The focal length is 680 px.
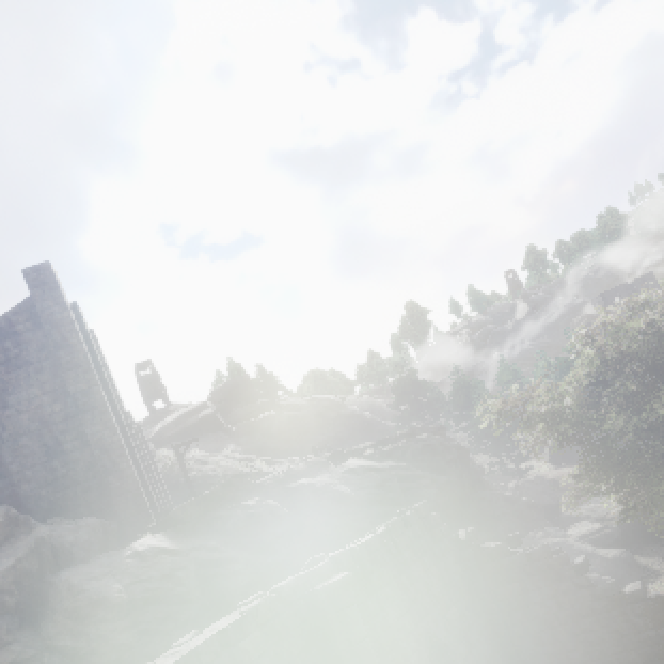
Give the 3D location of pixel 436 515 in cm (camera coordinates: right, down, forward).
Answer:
(314, 566, 2007)

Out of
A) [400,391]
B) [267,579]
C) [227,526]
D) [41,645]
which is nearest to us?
[41,645]

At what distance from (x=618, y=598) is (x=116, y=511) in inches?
784

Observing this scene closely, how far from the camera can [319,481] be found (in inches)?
1111

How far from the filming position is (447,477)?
31.9 m

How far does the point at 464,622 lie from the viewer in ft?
59.3

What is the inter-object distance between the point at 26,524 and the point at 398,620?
14681 mm

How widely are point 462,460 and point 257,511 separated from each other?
42.5ft

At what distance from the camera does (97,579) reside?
20551 mm

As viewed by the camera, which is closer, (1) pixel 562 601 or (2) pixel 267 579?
(1) pixel 562 601

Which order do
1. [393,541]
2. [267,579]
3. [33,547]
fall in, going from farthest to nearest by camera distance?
[267,579] > [33,547] > [393,541]

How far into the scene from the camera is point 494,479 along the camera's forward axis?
63.8 meters

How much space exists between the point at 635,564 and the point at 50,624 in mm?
24961

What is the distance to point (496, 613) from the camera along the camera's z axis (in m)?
19.9

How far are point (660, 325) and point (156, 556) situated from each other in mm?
18382

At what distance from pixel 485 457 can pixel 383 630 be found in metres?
66.1

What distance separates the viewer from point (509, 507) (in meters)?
34.1

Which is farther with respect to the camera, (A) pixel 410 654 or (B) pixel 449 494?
(B) pixel 449 494

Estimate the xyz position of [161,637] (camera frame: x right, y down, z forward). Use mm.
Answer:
(-5408, 9720, 19934)

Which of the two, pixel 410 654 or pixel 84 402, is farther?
pixel 84 402

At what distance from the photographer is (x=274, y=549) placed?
24.8 m

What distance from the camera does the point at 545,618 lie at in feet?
64.3

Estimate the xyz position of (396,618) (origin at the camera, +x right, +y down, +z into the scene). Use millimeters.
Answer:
(1488, 6691, 14948)
